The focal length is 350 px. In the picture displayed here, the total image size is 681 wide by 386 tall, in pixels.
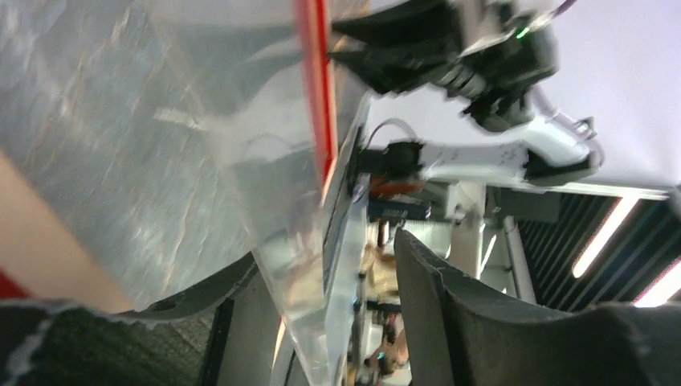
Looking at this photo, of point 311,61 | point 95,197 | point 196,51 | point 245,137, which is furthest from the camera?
point 311,61

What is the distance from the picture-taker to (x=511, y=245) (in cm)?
380.1

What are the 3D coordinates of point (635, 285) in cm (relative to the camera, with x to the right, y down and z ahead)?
(224.3, 70.6, 267.1)

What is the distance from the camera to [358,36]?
14.14 inches

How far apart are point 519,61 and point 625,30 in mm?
631

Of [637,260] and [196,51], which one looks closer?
[196,51]

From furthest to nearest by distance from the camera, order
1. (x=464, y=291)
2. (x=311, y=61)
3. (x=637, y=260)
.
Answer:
1. (x=637, y=260)
2. (x=311, y=61)
3. (x=464, y=291)

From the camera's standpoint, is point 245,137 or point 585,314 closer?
point 585,314

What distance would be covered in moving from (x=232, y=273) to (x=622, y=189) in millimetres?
1247

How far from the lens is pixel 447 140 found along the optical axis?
105.5 cm

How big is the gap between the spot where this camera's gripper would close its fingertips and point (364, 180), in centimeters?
70.9

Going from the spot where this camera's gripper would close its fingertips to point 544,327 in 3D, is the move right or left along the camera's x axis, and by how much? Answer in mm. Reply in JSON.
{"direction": "right", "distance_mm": 27}

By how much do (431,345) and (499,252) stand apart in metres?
4.314

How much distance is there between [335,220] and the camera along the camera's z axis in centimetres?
59.9

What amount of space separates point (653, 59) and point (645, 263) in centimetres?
254.8

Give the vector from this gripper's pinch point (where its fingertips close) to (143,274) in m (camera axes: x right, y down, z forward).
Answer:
(-0.081, 0.015, -0.007)

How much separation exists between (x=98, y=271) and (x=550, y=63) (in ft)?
1.419

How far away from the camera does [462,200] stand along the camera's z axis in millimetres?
1247

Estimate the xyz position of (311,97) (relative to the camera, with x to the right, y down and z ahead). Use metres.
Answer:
(-0.037, -0.104, 0.375)

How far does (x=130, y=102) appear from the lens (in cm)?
12.7

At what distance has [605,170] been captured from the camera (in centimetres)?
99.5

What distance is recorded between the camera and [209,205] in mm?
188

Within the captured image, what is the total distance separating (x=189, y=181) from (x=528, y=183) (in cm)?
64.2

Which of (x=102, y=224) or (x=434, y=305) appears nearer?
(x=434, y=305)

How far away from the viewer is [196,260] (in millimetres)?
182

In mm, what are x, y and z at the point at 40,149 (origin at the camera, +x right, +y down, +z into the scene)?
(-86, -13, 97)

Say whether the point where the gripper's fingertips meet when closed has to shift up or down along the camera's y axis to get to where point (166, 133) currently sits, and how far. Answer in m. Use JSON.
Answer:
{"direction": "up", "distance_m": 0.044}
